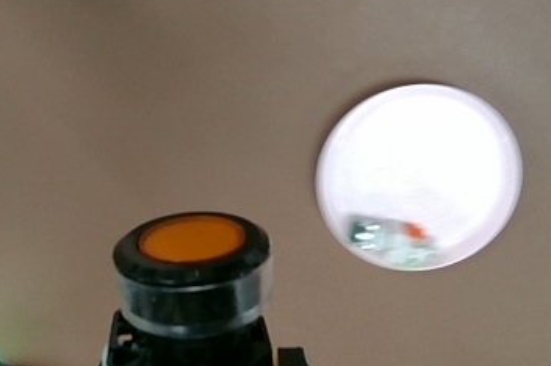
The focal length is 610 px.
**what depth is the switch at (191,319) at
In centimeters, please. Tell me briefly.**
The switch at (191,319) has a depth from the camera of 12.2 centimeters.

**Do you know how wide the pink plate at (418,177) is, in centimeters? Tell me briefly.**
In reality, the pink plate at (418,177) is 19.2 centimeters wide.

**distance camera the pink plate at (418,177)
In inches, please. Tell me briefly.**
The pink plate at (418,177) appears at a camera distance of 23.0 inches.

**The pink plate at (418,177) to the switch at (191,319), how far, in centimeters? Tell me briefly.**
The distance of the pink plate at (418,177) from the switch at (191,319) is about 49.5 centimeters.

